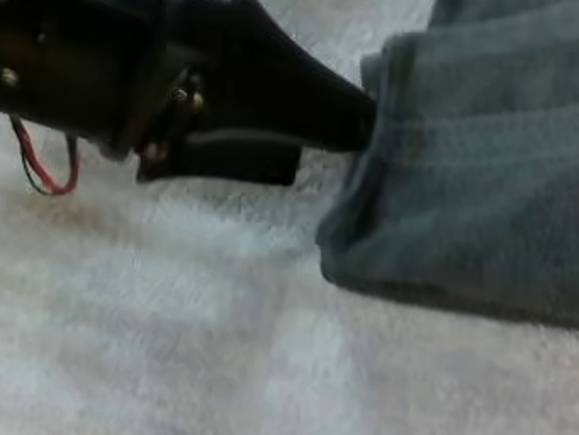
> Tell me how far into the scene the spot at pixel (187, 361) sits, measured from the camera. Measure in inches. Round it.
I'd estimate 19in.
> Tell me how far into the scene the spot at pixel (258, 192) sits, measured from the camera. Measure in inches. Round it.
I'd estimate 20in.
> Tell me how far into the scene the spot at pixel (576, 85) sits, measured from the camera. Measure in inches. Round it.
I'd estimate 17in.
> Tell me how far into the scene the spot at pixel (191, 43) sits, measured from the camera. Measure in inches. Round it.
I'd estimate 14in.
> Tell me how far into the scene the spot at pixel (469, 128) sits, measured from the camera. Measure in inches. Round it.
I'd estimate 17in.
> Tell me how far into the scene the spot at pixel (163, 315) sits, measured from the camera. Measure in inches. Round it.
I'd estimate 20in.
